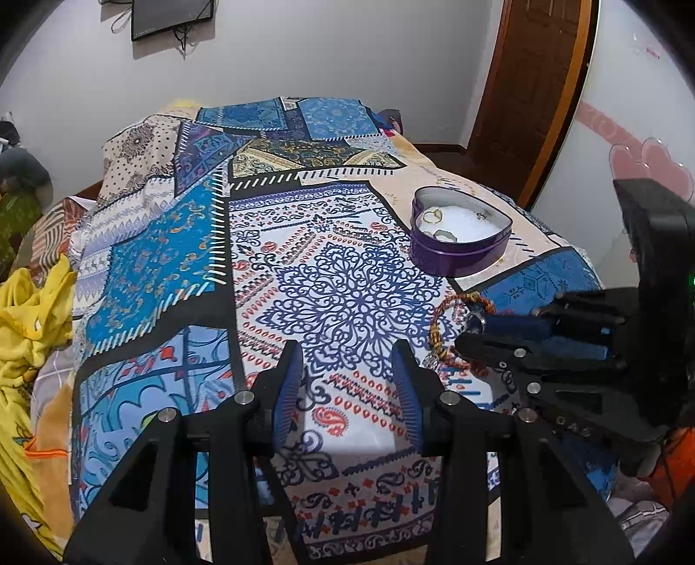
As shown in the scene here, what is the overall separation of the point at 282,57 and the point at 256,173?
1.23 m

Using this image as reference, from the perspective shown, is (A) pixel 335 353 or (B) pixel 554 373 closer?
(B) pixel 554 373

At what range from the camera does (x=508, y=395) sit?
0.452ft

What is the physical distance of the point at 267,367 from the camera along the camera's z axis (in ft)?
0.43

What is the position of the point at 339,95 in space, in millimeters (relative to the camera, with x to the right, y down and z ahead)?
(-52, -1071, 1282)

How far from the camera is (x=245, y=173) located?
291 mm

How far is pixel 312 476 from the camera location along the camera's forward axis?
10.0 centimetres

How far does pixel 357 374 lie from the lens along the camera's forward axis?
0.14 meters

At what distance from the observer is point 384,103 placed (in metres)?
1.44

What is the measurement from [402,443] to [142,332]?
19.7 cm

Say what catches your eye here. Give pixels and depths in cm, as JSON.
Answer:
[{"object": "wooden door", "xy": [534, 87], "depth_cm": 110.3}]

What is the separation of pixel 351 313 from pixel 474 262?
11.0cm

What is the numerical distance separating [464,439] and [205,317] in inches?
6.16

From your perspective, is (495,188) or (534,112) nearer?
(534,112)

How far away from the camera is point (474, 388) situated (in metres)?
0.15

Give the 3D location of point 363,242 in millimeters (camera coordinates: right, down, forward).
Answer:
(14, -35, 244)

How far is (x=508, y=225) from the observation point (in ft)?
0.67

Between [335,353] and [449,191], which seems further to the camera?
[449,191]
